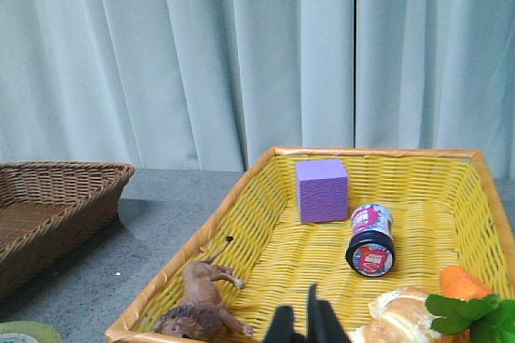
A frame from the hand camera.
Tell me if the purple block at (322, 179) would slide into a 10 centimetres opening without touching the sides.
Yes
